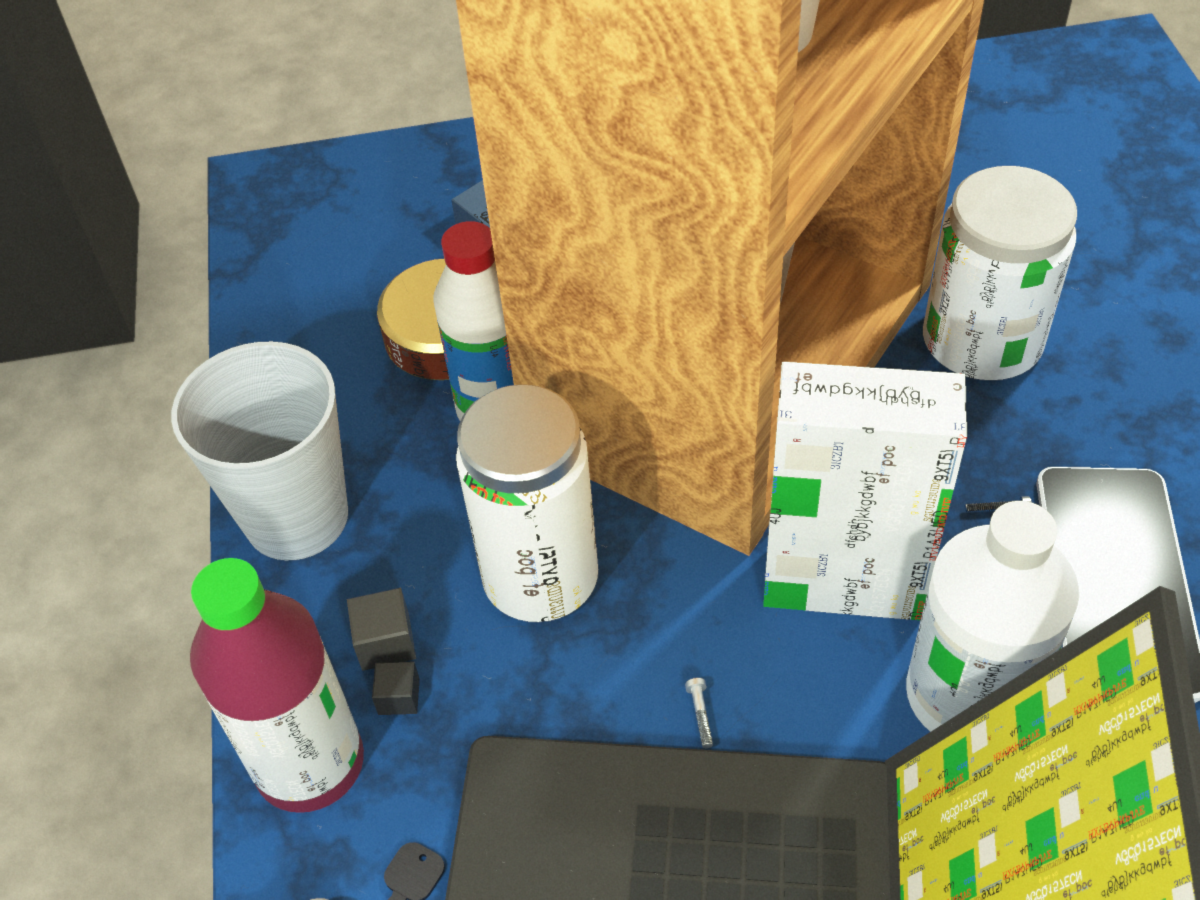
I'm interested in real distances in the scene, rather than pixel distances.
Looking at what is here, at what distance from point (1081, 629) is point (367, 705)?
0.400 metres

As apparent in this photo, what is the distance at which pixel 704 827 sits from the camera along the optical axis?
2.397 feet

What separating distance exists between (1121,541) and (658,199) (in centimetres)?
36.3

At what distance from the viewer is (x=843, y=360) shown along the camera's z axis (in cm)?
91.2

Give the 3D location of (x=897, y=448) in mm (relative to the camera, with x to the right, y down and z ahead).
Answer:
(144, -1, 692)

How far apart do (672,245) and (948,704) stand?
0.277 metres

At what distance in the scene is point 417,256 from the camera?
101.3 cm

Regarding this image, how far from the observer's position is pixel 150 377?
2055mm

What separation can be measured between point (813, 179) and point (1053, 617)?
0.776ft

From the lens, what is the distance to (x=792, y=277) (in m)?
0.959

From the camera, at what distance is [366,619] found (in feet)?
2.610

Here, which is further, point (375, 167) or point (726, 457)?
point (375, 167)

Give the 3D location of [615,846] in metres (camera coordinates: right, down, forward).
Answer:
(0.008, 0.202, 0.728)

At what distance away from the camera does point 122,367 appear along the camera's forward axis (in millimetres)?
2070

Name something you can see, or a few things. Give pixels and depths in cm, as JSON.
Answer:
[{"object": "jar", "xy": [999, 272], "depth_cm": 83.8}]

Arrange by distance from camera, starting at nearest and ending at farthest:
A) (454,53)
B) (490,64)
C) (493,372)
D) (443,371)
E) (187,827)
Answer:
(490,64) → (493,372) → (443,371) → (187,827) → (454,53)

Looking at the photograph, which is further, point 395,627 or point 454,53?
point 454,53

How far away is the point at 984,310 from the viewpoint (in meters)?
0.864
